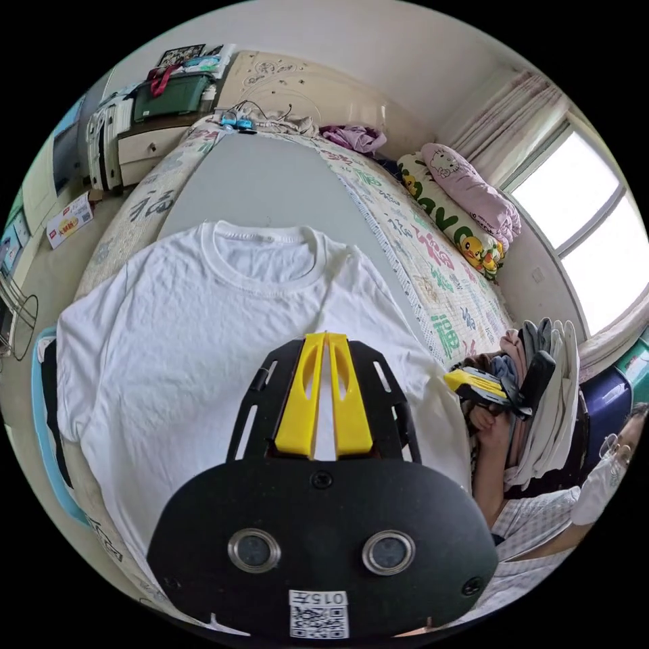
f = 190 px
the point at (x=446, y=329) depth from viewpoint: 38.7 cm.
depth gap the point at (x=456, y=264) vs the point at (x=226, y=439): 51.0 cm.
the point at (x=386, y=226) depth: 48.2 cm.
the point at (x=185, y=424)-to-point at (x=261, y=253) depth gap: 11.5 cm.
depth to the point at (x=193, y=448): 12.6 cm.
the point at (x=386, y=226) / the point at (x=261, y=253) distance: 40.1 cm.
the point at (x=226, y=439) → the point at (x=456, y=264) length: 89.5 cm.
